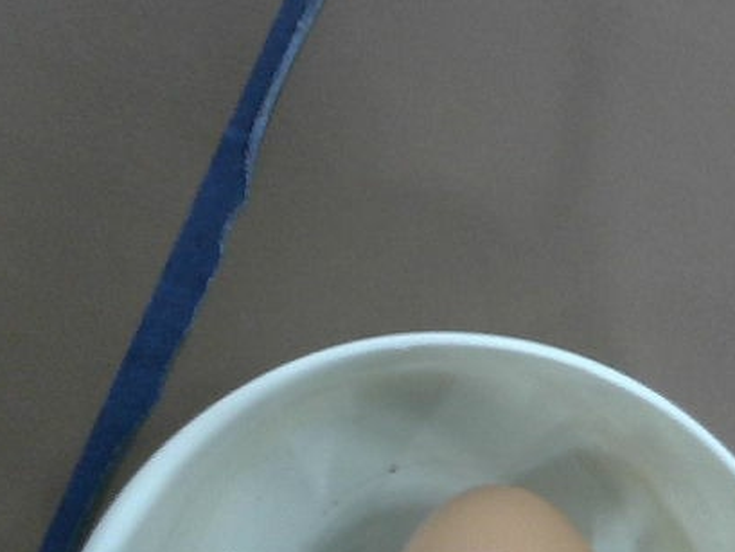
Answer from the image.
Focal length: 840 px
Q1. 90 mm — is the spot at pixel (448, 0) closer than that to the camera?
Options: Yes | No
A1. No

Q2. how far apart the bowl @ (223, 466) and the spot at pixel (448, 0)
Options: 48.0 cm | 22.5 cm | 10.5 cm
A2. 10.5 cm

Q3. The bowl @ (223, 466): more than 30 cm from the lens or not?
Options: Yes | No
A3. No

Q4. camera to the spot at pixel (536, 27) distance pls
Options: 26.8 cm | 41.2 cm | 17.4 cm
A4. 17.4 cm

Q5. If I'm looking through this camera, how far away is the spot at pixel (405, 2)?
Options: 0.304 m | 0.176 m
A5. 0.176 m

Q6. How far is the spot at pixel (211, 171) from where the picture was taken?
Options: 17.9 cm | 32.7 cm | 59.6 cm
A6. 17.9 cm

